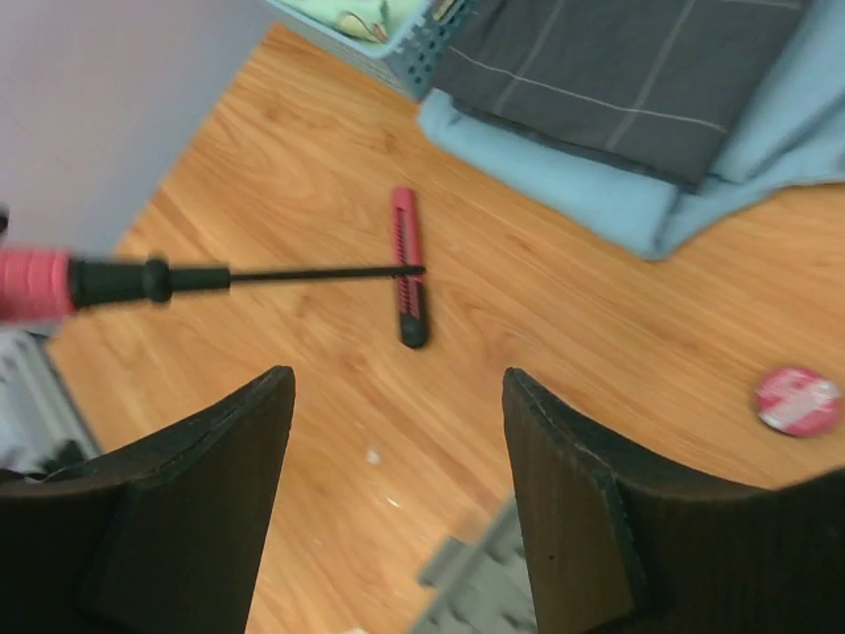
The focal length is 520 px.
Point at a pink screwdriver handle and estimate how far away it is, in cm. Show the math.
Pixel: (33, 274)
Opposite edges: (37, 250), (37, 320)
Span in pixels = 320 - 250 = 70 px
Actual span ≈ 1.9 cm
Distance = focal length × actual span / span in pixels = 520 × 1.9 / 70 = 14.1 cm
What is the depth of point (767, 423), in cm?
31.3
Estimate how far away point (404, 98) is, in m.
0.526
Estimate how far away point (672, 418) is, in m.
0.345
